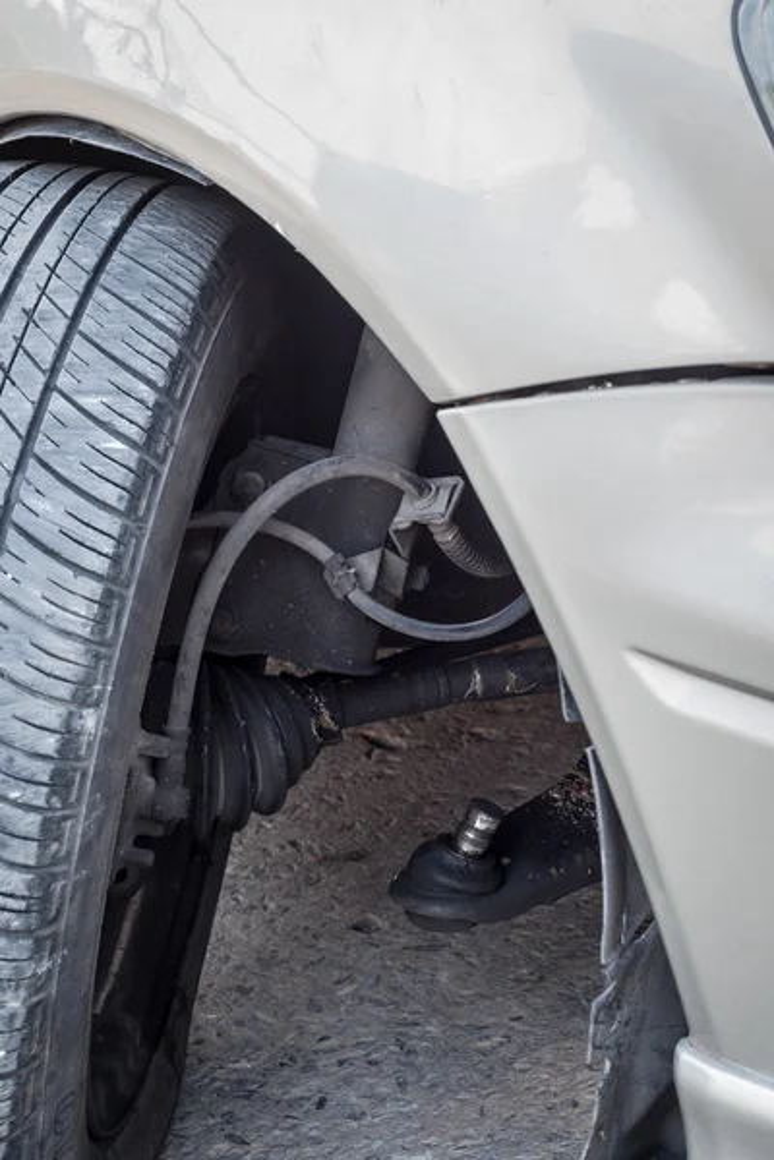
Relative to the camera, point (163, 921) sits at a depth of 1.54 meters.
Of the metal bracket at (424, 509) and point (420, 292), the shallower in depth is point (420, 292).
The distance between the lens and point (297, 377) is 1.51 meters.
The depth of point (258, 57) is 1.15 meters.
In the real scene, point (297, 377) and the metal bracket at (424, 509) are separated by 0.20 meters, point to point.
